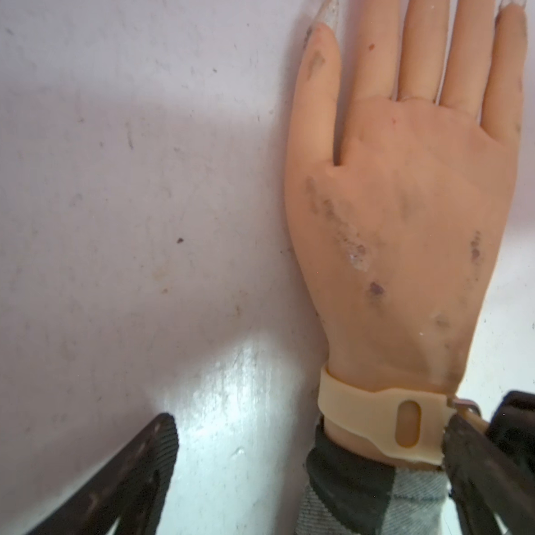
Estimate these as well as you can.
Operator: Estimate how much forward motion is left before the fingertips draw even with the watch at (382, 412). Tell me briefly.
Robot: 1.4 cm more.
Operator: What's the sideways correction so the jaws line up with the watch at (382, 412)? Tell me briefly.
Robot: 2.9 cm right, roughly.
